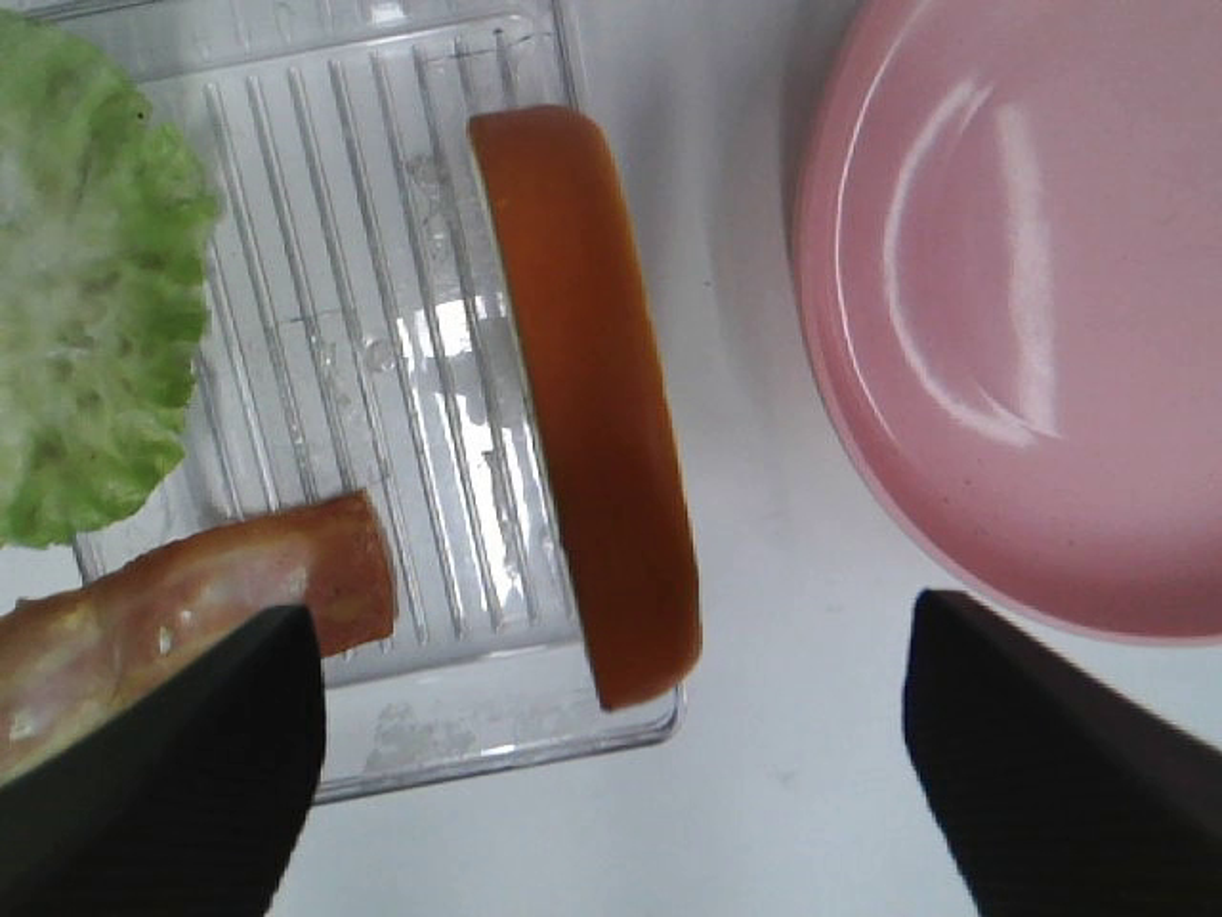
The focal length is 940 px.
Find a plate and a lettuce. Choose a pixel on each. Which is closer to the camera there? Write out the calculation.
Plate: pixel (1007, 234), depth ~ 25.5 cm
Lettuce: pixel (107, 205), depth ~ 22.5 cm
Depths: 22.5 < 25.5
Closer to the camera: lettuce
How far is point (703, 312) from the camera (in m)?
0.262
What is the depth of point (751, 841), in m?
0.288
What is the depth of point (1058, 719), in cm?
8.6
